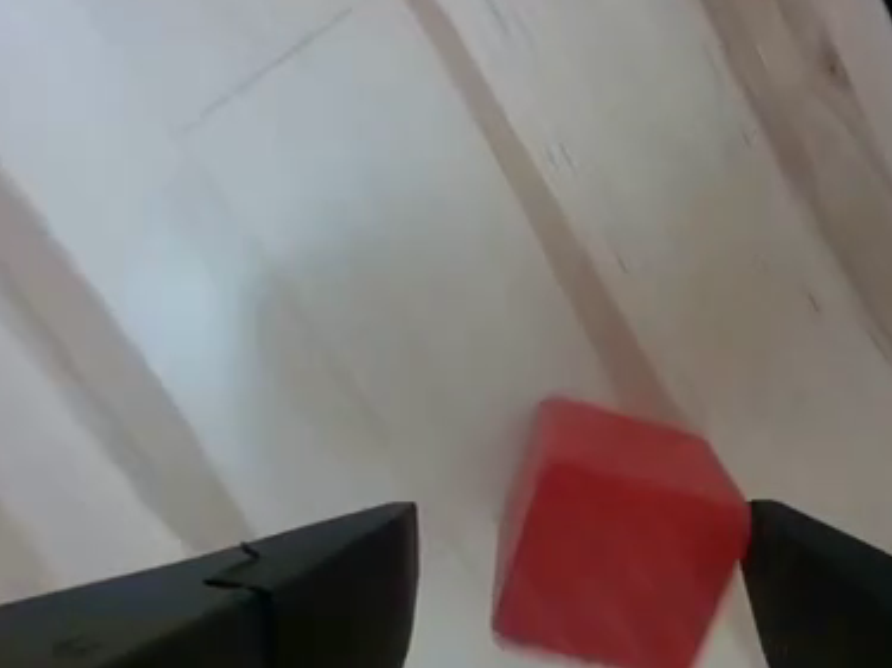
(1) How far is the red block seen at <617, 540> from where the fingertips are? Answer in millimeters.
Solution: Approximately 12 mm.
